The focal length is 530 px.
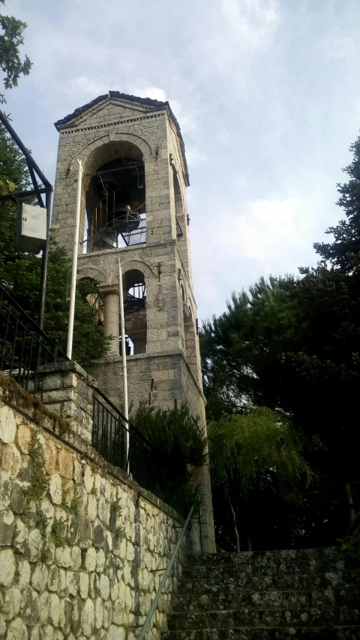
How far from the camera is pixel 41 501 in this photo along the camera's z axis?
11.5ft

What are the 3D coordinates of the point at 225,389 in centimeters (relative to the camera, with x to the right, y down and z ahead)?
(161, 245, 1878)

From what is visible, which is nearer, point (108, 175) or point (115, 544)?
point (115, 544)

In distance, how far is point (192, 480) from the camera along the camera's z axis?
9703mm

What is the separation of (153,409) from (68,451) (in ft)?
19.5

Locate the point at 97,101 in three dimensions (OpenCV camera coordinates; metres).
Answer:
(-2.55, -6.78, 16.45)

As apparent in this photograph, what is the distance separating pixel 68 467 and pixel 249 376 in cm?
1473

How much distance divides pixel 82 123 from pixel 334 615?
14737 millimetres

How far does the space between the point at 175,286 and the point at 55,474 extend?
29.6 feet

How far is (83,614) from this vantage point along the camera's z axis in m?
3.87

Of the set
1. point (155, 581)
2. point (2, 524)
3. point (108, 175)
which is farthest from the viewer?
point (108, 175)

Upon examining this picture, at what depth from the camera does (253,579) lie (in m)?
6.36

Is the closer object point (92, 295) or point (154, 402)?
point (154, 402)

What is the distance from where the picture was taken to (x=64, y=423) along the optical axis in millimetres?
3947

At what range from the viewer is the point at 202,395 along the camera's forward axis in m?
14.0

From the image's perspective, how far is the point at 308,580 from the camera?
6.10 m

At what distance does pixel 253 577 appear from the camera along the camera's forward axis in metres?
6.40

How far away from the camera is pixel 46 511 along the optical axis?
139 inches

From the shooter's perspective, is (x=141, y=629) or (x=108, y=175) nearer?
(x=141, y=629)

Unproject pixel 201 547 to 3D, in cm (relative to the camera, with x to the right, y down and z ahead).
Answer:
(38, 407, 948)

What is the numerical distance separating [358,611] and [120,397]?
6.66 meters

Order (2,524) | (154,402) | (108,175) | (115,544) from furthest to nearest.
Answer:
1. (108,175)
2. (154,402)
3. (115,544)
4. (2,524)

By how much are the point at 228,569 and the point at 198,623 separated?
1.21 metres
